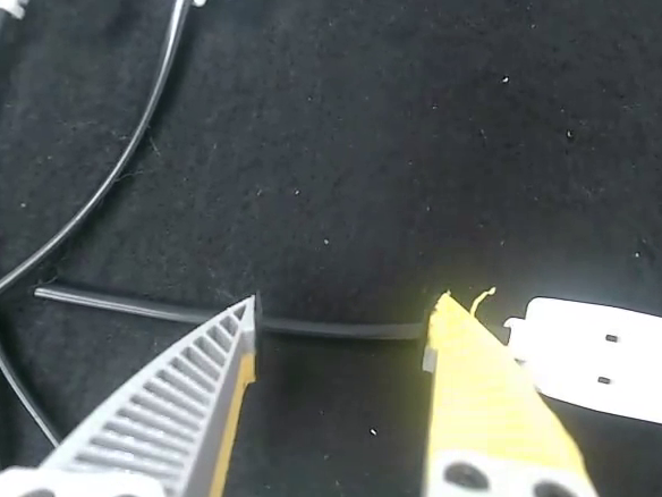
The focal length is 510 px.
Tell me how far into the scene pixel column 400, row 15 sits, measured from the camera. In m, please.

Depth: 0.164 meters.

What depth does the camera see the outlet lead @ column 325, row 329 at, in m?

I'd say 0.152 meters.

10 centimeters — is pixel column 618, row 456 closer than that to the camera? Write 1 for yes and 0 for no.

0

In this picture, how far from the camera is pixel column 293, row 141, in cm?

15.3 centimeters from the camera.

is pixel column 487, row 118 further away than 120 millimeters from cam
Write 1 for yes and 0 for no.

1

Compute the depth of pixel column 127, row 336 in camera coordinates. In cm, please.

I'd say 14.0 centimeters.

